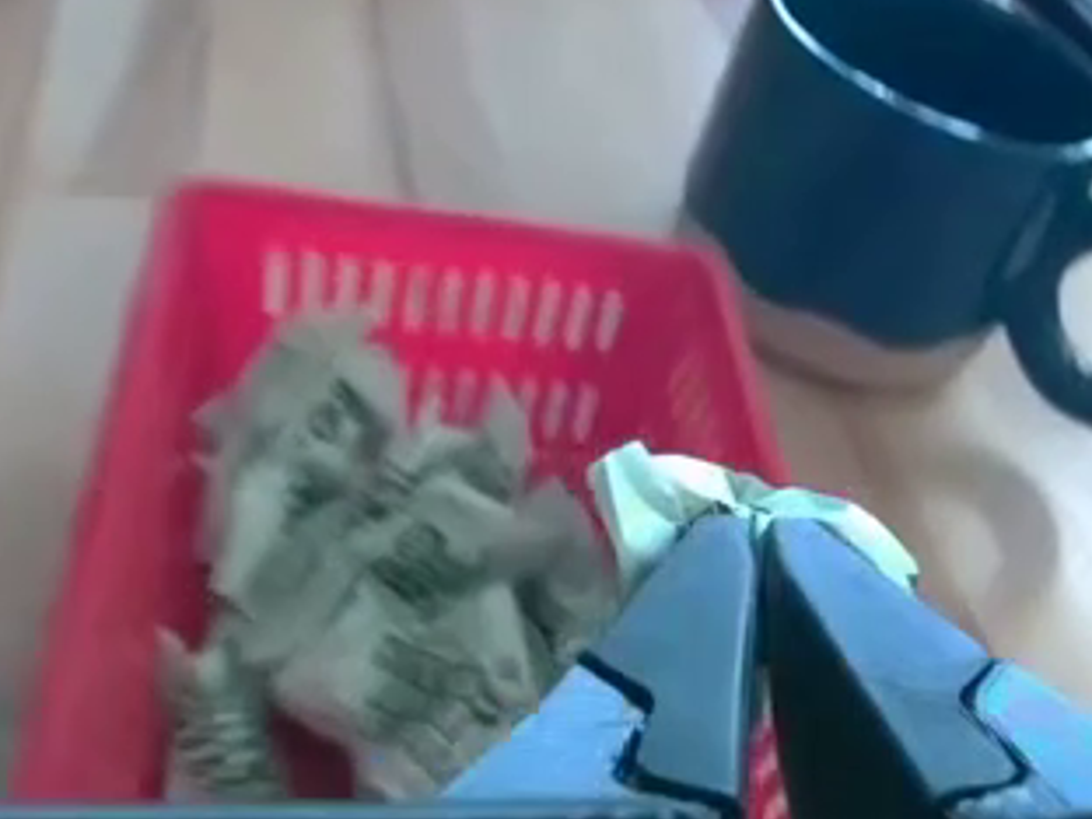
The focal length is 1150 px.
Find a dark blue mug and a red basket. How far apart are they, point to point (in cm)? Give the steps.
Dark blue mug: pixel (901, 204), depth: about 27.9 cm
Red basket: pixel (565, 316), depth: about 24.6 cm
Difference in the image plane: about 8.4 cm
Depth difference = 27.9 - 24.6 = 3.3 cm
Total distance = sqrt(difference in the image plane^2 + depth difference^2) = sqrt(8.4^2 + 3.3^2) = 9.0 cm
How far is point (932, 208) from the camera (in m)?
0.28
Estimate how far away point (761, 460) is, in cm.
20.6
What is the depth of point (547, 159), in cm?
36.1
